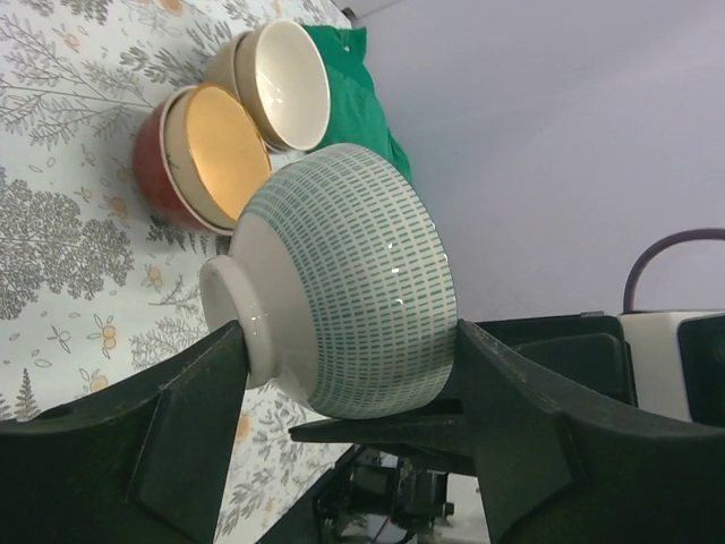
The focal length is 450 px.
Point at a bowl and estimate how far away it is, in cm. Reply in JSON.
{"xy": [333, 277], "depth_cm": 13.0}
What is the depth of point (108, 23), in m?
0.34
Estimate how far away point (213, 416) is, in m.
0.11
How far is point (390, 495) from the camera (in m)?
0.56
